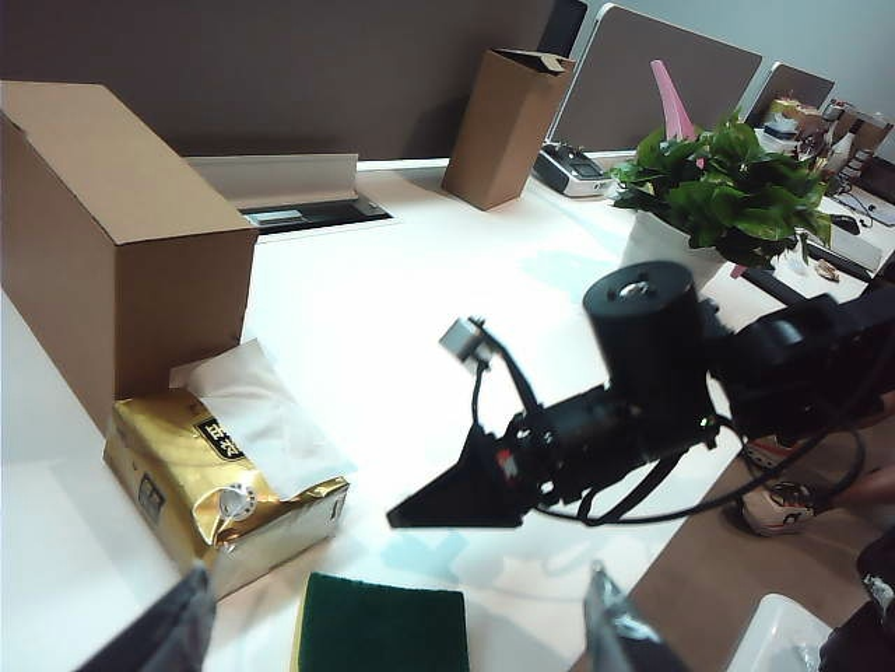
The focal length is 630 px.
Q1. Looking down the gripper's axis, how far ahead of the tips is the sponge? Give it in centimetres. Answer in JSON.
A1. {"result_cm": 18}

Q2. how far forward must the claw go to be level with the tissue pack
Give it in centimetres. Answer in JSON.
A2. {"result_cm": 21}

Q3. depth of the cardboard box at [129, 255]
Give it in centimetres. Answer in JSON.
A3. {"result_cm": 37}

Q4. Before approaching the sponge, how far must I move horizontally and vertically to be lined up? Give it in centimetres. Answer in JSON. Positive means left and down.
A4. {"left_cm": 5, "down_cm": 26}

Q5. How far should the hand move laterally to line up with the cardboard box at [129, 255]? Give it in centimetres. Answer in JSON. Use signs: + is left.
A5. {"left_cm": 18}

